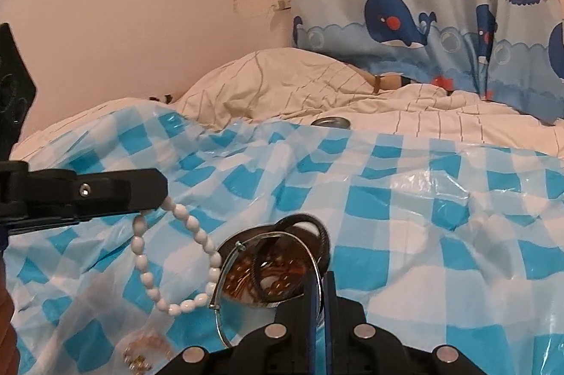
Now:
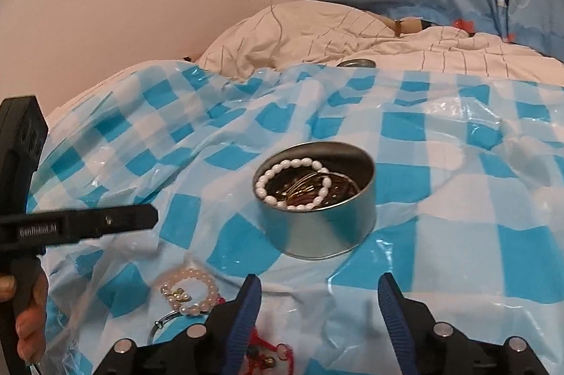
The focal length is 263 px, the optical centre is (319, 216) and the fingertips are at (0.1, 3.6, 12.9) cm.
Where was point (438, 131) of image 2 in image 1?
[403, 208]
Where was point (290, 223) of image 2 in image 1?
[242, 313]
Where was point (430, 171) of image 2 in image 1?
[390, 255]
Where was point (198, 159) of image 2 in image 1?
[164, 221]
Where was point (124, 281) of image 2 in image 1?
[90, 337]
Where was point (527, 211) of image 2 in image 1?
[481, 307]
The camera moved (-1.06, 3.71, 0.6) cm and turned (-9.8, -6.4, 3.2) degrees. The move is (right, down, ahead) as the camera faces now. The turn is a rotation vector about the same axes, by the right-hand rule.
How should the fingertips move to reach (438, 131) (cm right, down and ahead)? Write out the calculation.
In image 1: (403, 208)
Lens distortion: too large to triangulate
Estimated depth ≈ 29.7 cm
Right of the camera ≈ 15.0 cm
Down from the camera ≈ -10.7 cm
From the fingertips = (right, down, depth) − fingertips = (15.0, -10.7, 29.7) − (0.1, 3.6, 12.9) = (14.9, -14.3, 16.8) cm
Between the fingers? no
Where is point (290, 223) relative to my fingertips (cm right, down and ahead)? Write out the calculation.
In image 1: (242, 313)
Lens distortion: too large to triangulate
Estimated depth ≈ 17.9 cm
Right of the camera = (x − centre x) × depth / focal length = (290 − 319) × 17.9 / 263 = -2.0 cm
Down from the camera = (y − centre y) × depth / focal length = (223 − 216) × 17.9 / 263 = 0.5 cm
From the fingertips = (right, down, depth) − fingertips = (-2.0, 0.5, 17.9) − (0.1, 3.6, 12.9) = (-2.1, -3.1, 5.0) cm
Between the fingers? no
